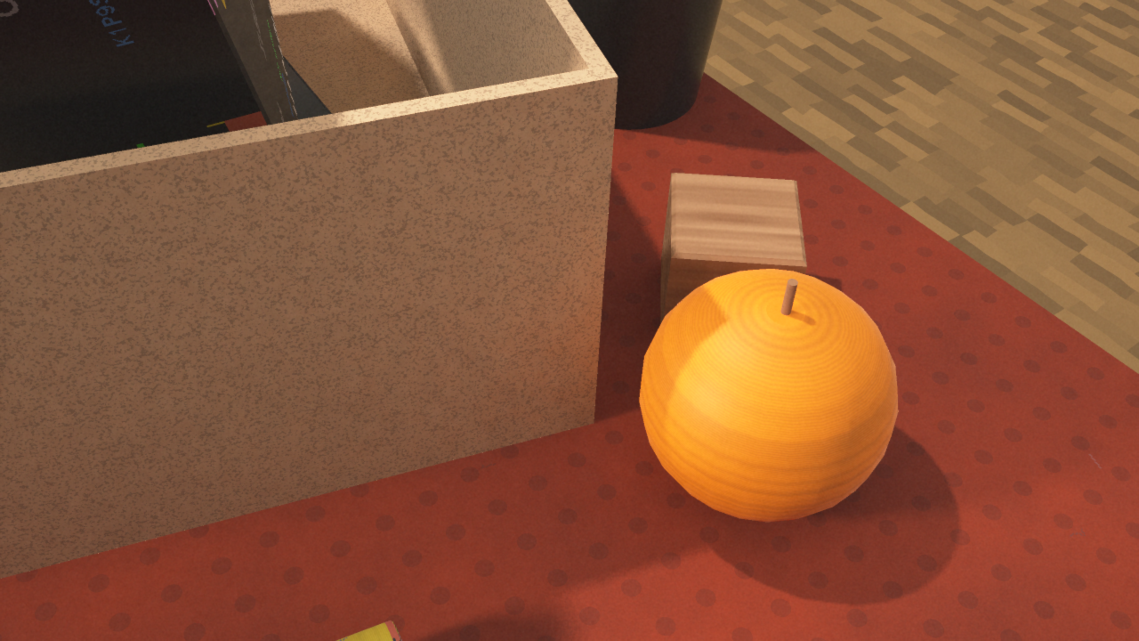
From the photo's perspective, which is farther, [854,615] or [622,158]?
[622,158]

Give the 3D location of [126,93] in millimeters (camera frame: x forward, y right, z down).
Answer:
(223, -87, -45)

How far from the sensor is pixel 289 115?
0.29 metres

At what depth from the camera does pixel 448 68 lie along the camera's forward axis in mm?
395

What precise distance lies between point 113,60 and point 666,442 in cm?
15.5

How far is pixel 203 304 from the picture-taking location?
25.2 cm

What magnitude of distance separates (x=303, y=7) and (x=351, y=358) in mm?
255

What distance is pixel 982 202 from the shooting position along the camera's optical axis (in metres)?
1.63

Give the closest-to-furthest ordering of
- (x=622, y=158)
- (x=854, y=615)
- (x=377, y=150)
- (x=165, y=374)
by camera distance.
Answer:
(x=377, y=150) < (x=165, y=374) < (x=854, y=615) < (x=622, y=158)

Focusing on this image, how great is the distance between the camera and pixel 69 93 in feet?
0.72

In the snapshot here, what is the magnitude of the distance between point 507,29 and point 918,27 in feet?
5.96

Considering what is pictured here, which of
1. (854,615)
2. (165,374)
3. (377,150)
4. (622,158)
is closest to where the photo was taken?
(377,150)

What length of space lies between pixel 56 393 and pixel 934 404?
242mm

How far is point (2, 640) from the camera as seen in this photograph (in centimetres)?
28.0

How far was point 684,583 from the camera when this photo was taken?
0.30 meters

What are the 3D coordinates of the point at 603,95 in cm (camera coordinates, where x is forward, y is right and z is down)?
(24.9, 0.8, -4.9)

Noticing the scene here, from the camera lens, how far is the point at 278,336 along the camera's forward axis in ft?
0.87

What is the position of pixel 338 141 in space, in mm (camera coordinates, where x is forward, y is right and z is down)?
(234, -48, -37)

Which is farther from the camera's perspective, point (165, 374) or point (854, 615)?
point (854, 615)

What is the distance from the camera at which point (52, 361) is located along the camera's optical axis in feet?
0.81

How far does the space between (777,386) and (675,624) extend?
68 mm

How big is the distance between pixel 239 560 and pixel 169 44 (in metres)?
0.14
